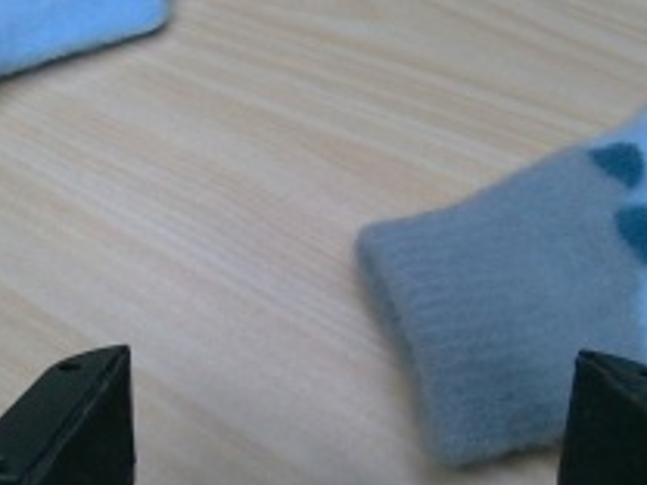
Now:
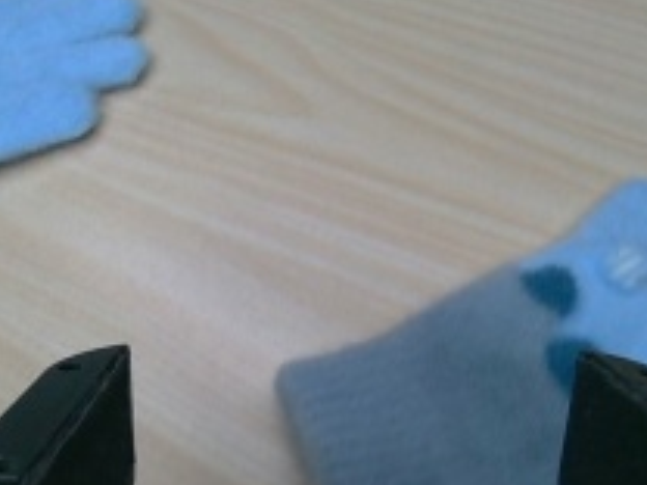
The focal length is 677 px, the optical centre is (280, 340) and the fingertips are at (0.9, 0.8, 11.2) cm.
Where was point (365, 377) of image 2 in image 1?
[445, 234]
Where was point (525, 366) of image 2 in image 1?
[594, 230]
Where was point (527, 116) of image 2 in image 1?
[587, 20]
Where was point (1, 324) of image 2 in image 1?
[82, 197]
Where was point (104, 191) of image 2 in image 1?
[177, 82]
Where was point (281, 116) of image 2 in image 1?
[346, 18]
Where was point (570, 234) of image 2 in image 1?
[633, 122]
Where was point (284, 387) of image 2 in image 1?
[366, 243]
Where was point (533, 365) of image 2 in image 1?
[602, 229]
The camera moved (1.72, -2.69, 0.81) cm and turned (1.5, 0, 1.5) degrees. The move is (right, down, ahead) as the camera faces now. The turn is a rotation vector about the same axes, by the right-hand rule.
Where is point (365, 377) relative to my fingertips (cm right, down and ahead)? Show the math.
Match in image 1: (445, 234)
Lens distortion: small
With the camera's turn undone = (445, 234) rotated by (-1.5, 0, -1.5) degrees = (442, 248)
Shift in y = 248 - 377 = -129 px
Pixels from centre = 248 - 340 = -92 px
Depth = (focal length · move down - pixels from centre · move ahead) / shift = (677 · (-2.69) - (-92) · 0.81) / (-129) = (-1821.13 - (-74.52)) / (-129) = -1746.61 / (-129) = 13.5 cm
Right of the camera = (x - centre x) · depth / focal length = (365 - 280) · 13.5 / 677 = 1.7 cm
Down from the camera = (y - centre y) · depth / focal length = (377 - 340) · 13.5 / 677 = 0.7 cm
Offset = (right, down, depth) - fingertips = (1.7, 0.7, 13.5) - (0.9, 0.8, 11.2) = (0.8, -0.1, 2.3) cm
Would closing now pinch that exact spot? no
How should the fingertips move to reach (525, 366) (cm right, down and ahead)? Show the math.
Match in image 1: (594, 230)
Lens distortion: small
With the camera's turn undone = (594, 230) rotated by (-1.5, 0, -1.5) degrees = (590, 240)
Shift in y = 240 - 366 = -126 px
Pixels from centre = 240 - 340 = -100 px
Depth = (focal length · move down - pixels from centre · move ahead) / shift = (677 · (-2.69) - (-100) · 0.81) / (-126) = (-1821.13 - (-81)) / (-126) = -1740.13 / (-126) = 13.8 cm
Right of the camera = (x - centre x) · depth / focal length = (525 - 280) · 13.8 / 677 = 5.0 cm
Down from the camera = (y - centre y) · depth / focal length = (366 - 340) · 13.8 / 677 = 0.5 cm
Offset = (right, down, depth) - fingertips = (5.0, 0.5, 13.8) - (0.9, 0.8, 11.2) = (4.1, -0.3, 2.6) cm
Would closing now pinch that exact spot? no
